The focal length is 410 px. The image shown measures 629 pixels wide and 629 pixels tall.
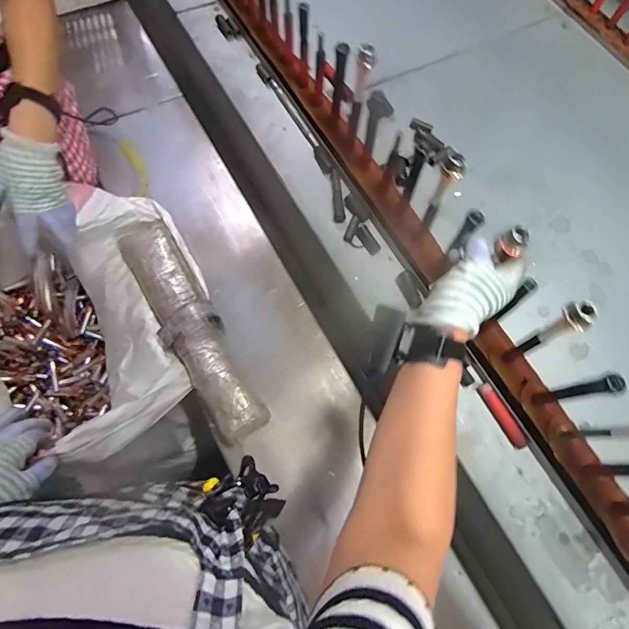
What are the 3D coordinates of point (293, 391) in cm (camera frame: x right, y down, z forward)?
(-3.7, 14.0, 76.7)

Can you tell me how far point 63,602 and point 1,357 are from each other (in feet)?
2.72

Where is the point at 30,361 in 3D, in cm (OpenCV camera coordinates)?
(-59.9, 9.7, 90.9)

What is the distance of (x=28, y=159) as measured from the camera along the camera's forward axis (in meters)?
0.56

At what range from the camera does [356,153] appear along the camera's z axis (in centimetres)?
65.9

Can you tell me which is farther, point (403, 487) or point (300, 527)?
point (300, 527)

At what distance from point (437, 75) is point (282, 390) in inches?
26.95

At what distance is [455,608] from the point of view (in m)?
0.64

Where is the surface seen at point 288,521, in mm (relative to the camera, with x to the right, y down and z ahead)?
(-46, 375, 771)

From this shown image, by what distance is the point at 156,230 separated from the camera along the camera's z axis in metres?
0.79

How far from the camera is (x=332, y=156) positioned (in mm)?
677

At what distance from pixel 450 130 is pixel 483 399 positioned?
1.681ft

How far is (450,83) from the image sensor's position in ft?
2.55

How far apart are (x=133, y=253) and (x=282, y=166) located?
0.32m

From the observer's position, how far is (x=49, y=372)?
2.943ft

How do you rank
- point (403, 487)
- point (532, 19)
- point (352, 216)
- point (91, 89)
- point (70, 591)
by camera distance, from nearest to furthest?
point (70, 591)
point (403, 487)
point (352, 216)
point (532, 19)
point (91, 89)

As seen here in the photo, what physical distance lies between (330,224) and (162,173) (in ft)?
1.67

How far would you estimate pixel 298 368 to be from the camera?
77.2 centimetres

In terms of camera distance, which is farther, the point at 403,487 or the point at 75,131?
the point at 75,131

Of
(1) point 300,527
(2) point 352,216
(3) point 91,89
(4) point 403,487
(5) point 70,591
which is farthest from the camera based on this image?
(3) point 91,89

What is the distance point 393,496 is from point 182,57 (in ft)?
3.97

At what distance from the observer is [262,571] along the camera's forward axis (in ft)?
1.24

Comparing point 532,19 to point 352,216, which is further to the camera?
point 532,19
